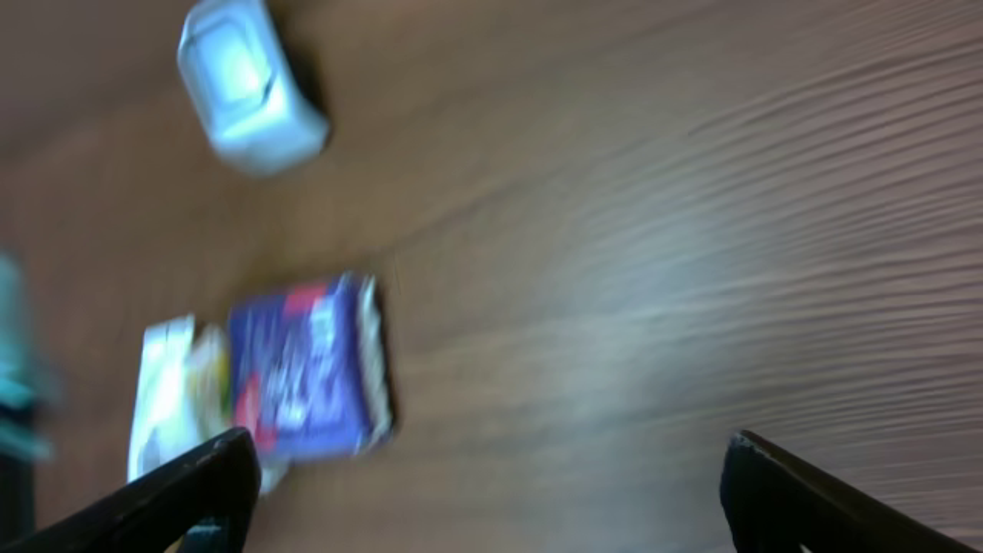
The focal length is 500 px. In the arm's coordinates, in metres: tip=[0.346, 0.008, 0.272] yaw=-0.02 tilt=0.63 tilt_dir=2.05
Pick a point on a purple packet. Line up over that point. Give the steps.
Purple packet: at (309, 383)
Going straight down, the gripper lands at: (620, 367)
Gap right in the image: about -0.229 m
Gap up in the image: about -0.017 m
Image right, in the arm's axes = (cos(yaw), sin(yaw)) = (cos(-0.02), sin(-0.02)) = (1.000, -0.020)
Image up, in the arm's axes = (-sin(yaw), cos(yaw)) = (0.020, 1.000)
Move = gap right * image right + gap up * image up = -0.229 * (1.000, -0.020) + (-0.017) * (0.020, 1.000) = (-0.229, -0.012) m
Goal = tip + move = (0.346, 0.008) + (-0.229, -0.012) = (0.117, -0.004) m
Distance to move = sqrt((-0.229)^2 + (-0.012)^2) = 0.229 m
Already lined up (within 0.02 m)? 0.229 >= 0.02, so no
